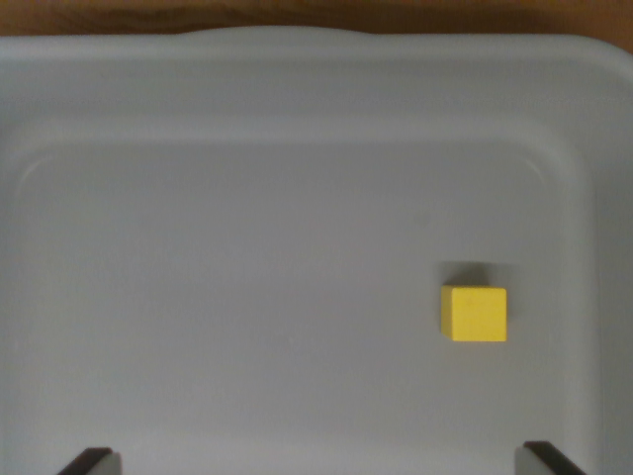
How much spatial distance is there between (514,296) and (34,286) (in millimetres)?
419

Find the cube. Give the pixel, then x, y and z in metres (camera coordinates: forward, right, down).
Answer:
[475,314], at (0.486, 0.124, 0.056)

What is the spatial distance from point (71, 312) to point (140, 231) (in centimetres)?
9.1

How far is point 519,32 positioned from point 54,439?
1.766 feet

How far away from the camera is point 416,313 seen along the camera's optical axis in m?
0.532

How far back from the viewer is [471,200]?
0.536 m

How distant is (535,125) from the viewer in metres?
0.536

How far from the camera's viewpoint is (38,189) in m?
0.530

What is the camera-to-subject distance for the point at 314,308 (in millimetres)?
531

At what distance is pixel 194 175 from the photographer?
1.744ft

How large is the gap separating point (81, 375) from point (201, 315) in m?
0.114

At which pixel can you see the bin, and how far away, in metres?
[297,89], 0.534 metres

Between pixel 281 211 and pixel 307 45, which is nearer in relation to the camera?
pixel 307 45

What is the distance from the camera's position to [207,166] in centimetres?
53.2

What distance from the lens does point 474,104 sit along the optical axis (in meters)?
0.536

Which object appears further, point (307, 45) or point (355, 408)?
point (355, 408)

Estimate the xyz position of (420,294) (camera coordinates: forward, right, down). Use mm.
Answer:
(533, 88, 44)

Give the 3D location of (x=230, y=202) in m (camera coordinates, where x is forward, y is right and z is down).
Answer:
(0.532, -0.079, -0.037)
